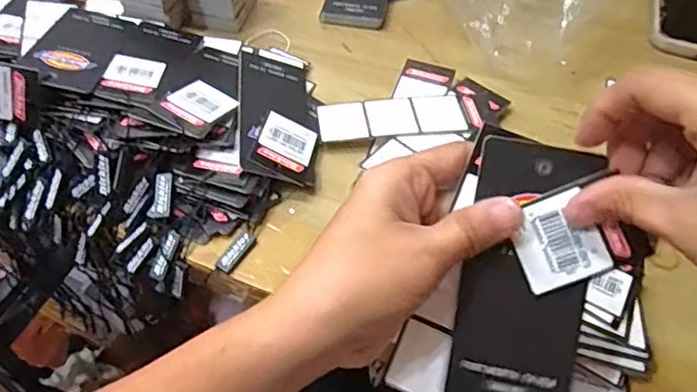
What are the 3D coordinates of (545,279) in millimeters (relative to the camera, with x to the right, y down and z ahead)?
(79, 33, 250)

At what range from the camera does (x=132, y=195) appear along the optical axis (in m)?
0.340

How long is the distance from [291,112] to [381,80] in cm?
8.6

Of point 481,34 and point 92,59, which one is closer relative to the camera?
point 92,59

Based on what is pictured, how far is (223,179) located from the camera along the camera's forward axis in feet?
1.122

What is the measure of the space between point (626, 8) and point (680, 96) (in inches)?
14.35

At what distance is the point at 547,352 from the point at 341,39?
0.968ft

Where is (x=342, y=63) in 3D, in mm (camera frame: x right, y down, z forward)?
(-5, -103, 450)

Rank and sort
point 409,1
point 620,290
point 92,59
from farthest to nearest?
point 409,1 → point 92,59 → point 620,290

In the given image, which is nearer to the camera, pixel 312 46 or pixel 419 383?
pixel 419 383

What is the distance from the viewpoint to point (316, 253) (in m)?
0.229

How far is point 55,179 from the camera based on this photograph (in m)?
0.341

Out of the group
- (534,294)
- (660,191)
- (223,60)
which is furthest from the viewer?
(223,60)

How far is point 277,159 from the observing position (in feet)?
1.179

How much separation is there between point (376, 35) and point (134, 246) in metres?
0.253

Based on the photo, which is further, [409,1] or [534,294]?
[409,1]

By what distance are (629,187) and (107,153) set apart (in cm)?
27.3

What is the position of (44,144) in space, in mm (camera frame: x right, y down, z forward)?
(-185, -32, 345)

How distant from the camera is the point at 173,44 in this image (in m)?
0.417

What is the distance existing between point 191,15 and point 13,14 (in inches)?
5.06

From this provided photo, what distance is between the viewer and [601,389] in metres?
0.300

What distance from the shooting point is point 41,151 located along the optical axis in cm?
34.4

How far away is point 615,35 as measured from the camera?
50.3 centimetres
